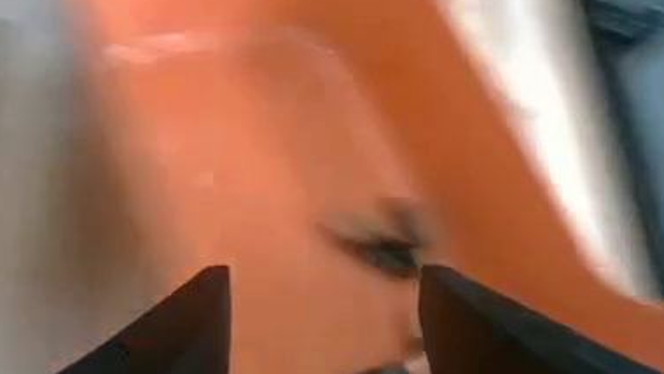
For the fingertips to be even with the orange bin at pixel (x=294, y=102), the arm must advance 20.4 centimetres.
